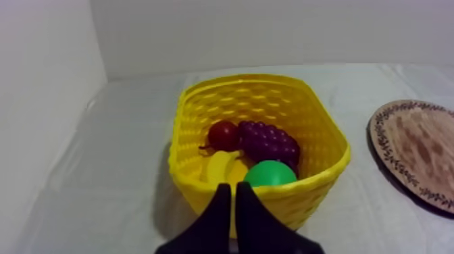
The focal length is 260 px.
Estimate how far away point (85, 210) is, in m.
0.354
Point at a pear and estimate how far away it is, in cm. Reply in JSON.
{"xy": [269, 175], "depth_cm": 29.6}
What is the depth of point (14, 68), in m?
0.339
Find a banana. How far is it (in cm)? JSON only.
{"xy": [221, 165], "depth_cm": 36.5}
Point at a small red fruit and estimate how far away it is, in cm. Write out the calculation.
Location: (223, 134)
Endpoints: (219, 121), (219, 150)
Size in pixels = 150 − 121 = 29 px
Physical size ≈ 4.4 cm
Distance = focal length × physical size ÷ size in pixels = 260 × 4.4 ÷ 29 = 39.4 cm
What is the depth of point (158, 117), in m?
0.532
